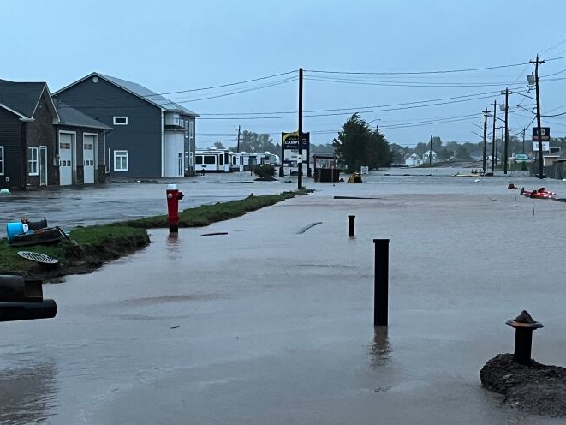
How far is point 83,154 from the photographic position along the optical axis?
194 feet

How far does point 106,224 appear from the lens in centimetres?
1987

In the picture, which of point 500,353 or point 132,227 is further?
point 132,227

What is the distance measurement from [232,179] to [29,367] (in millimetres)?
68789

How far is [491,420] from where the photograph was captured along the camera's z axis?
557 centimetres

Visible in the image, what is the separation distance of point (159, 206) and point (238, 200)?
9.35 feet

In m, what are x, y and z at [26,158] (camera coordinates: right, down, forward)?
(-14.35, -3.04, 48.87)

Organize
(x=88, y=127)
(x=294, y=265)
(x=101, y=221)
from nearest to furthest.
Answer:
(x=294, y=265), (x=101, y=221), (x=88, y=127)

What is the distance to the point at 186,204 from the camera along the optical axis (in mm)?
32717

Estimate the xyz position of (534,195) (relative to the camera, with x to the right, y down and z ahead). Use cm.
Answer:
(1063, -70, 3645)

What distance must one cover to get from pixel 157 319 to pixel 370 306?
2379 mm

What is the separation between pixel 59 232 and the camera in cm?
1298

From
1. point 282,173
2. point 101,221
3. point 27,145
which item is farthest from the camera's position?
point 282,173

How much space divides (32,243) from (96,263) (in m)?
0.96

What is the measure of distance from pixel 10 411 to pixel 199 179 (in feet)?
231

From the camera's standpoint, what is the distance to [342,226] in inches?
823

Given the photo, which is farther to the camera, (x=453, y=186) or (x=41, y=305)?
(x=453, y=186)

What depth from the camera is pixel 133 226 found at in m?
19.5

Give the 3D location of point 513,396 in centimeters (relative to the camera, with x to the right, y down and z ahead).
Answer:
(157, 125, 591)

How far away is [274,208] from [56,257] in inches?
671

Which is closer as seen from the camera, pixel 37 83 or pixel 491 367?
pixel 491 367

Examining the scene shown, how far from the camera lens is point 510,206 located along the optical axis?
2964 centimetres

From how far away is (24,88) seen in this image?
51.5 m
